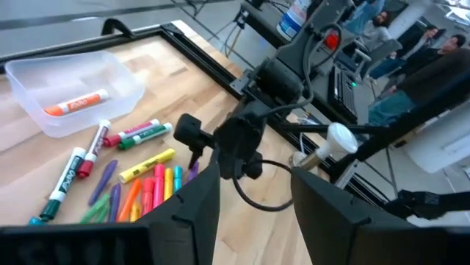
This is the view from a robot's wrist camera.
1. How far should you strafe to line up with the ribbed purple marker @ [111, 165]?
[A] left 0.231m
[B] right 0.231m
A
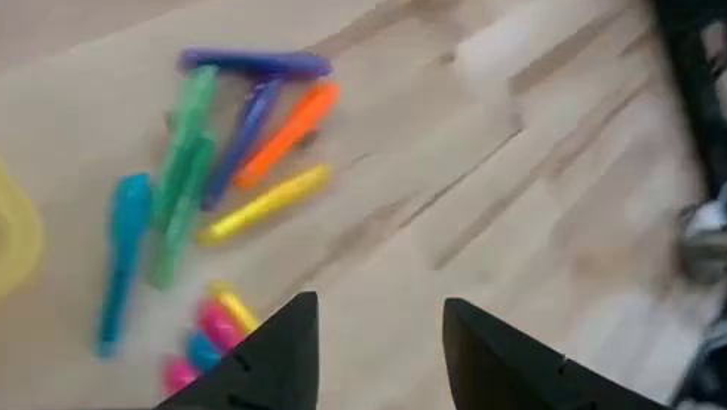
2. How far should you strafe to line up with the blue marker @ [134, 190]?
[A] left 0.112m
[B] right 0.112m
A
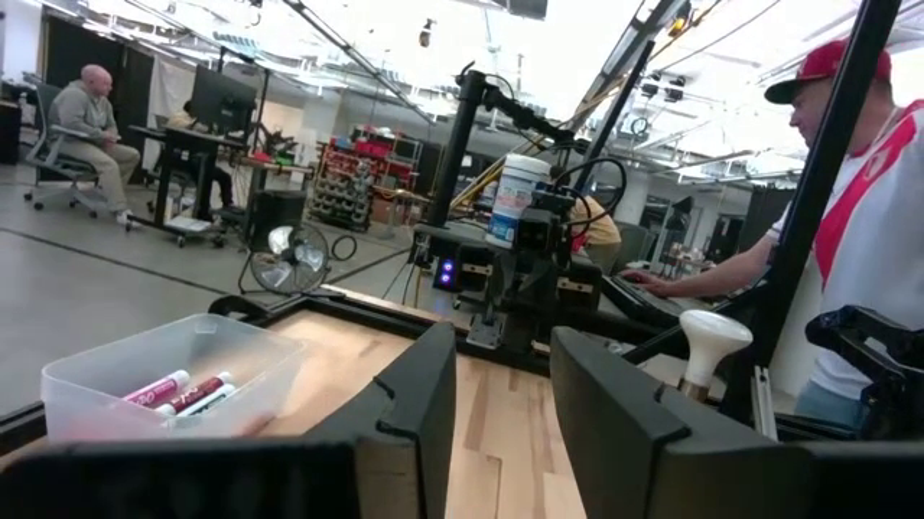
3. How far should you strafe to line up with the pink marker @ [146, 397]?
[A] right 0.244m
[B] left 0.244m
B
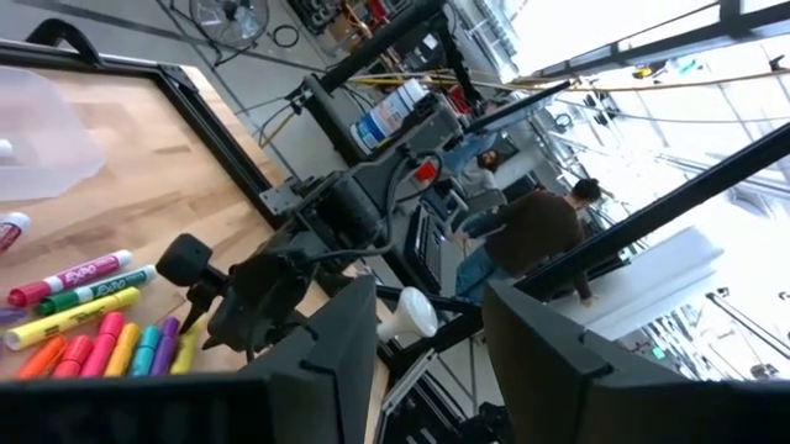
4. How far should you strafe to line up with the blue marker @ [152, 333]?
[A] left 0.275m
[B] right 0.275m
A
